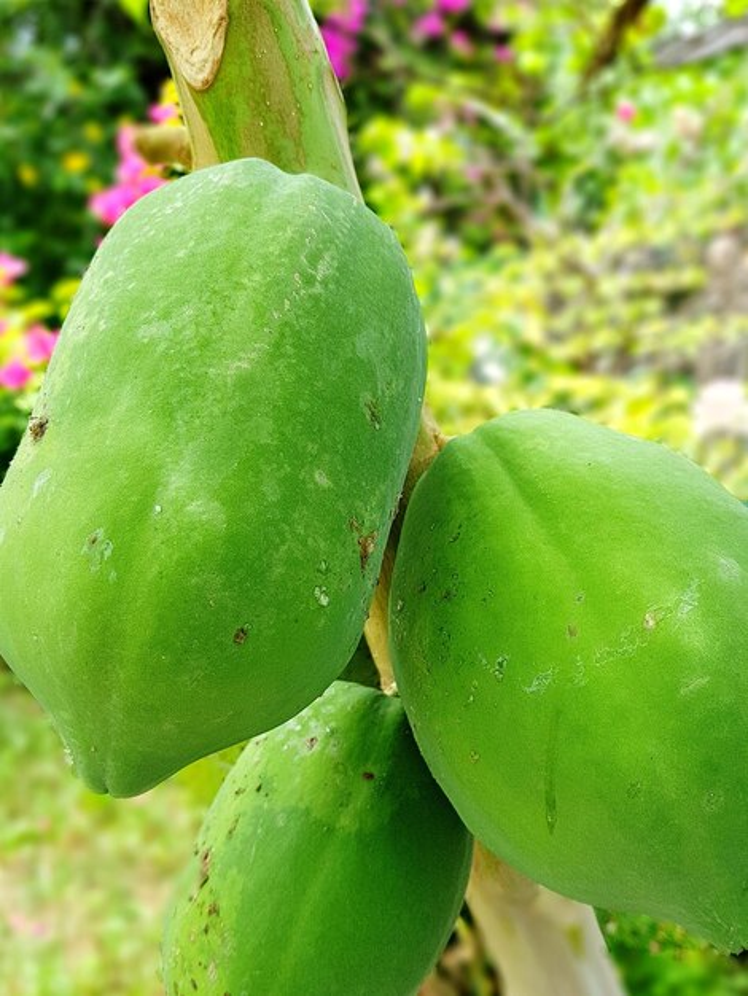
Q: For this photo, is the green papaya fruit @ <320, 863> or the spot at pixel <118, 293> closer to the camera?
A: spot at pixel <118, 293>
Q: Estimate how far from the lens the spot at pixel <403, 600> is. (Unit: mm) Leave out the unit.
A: 680
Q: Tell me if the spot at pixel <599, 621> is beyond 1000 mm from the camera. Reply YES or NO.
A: NO.
